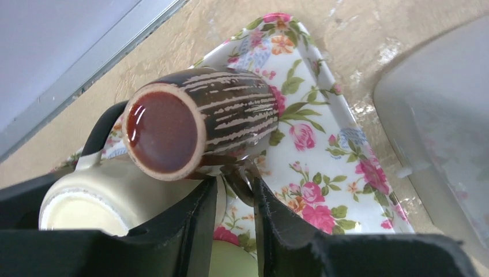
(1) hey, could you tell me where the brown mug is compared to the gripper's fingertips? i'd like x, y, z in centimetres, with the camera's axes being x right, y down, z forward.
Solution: (-1.1, -3.1, -5.0)
